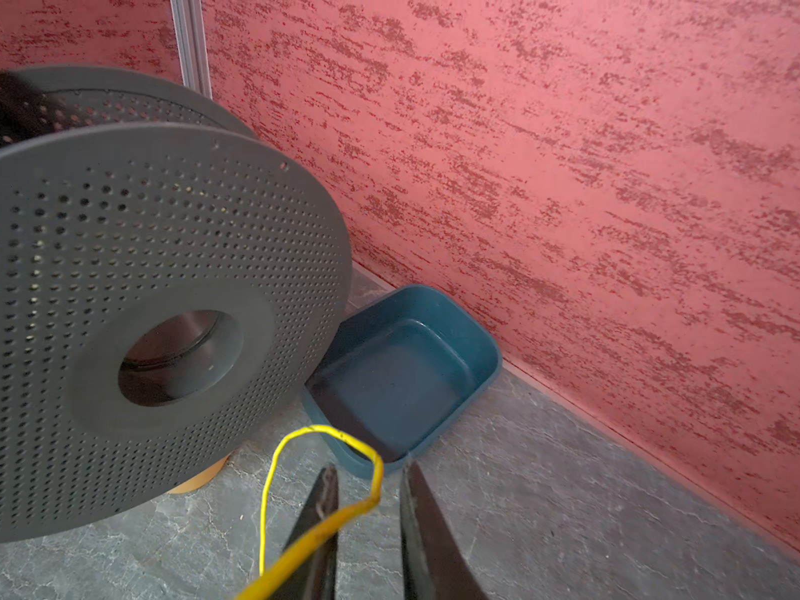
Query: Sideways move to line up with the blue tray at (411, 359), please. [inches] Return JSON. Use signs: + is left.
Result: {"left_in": -2.8}
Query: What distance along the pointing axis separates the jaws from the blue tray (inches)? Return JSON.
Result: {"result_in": 12.6}
